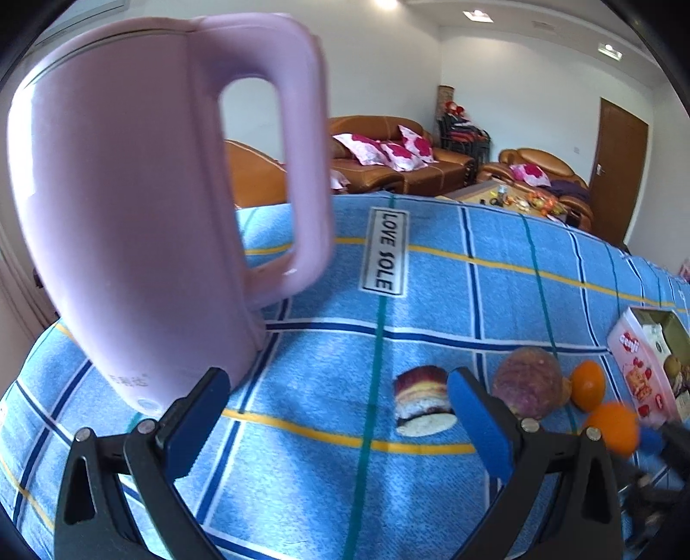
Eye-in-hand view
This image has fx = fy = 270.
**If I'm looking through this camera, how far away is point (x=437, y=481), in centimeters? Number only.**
10.8

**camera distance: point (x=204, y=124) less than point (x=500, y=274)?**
Yes.

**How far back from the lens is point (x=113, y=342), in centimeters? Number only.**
9.2

